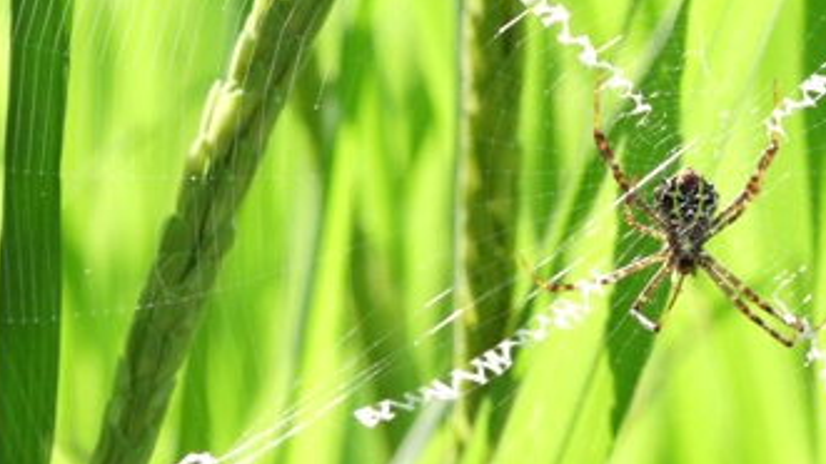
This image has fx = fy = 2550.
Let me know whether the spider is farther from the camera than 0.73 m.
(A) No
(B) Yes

A

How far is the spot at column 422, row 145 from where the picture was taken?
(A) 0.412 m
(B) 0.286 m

B

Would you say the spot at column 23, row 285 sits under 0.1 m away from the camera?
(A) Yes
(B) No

B

